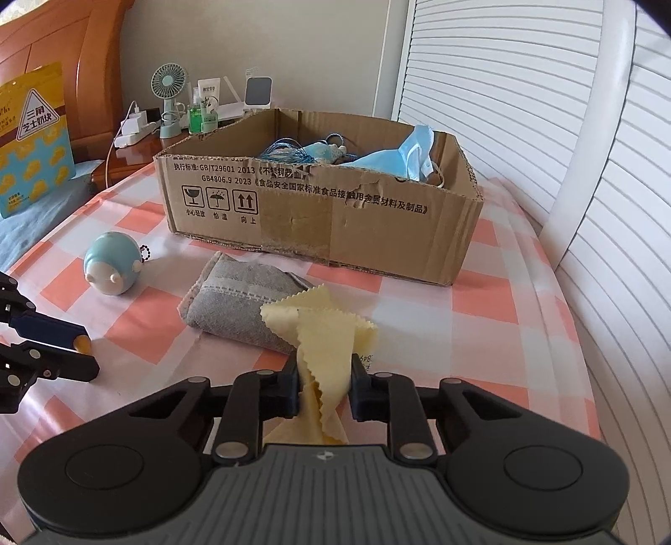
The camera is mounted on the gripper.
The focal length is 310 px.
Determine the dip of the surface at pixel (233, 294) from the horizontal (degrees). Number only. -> 11
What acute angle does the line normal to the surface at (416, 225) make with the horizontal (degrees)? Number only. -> 0
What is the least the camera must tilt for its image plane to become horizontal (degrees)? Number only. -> 51
